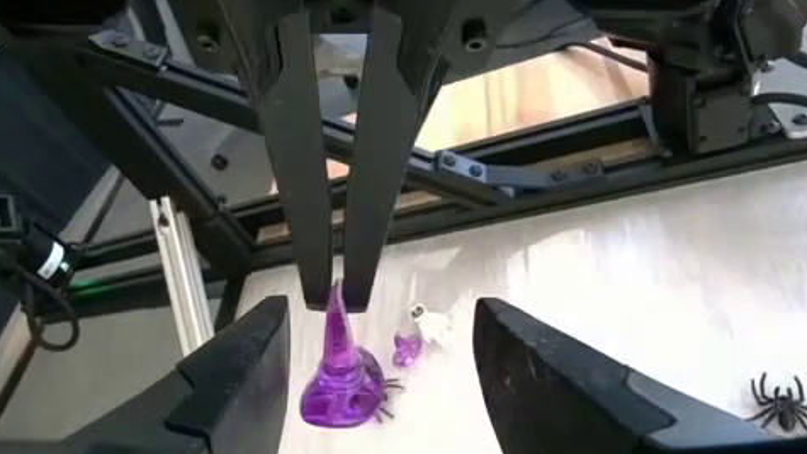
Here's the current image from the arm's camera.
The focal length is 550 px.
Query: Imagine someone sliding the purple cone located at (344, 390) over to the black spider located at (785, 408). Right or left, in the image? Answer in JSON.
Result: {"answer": "right"}
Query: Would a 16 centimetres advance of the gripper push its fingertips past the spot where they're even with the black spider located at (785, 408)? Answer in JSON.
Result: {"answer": true}
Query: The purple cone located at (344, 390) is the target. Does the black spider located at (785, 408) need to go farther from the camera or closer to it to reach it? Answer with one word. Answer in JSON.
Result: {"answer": "closer"}
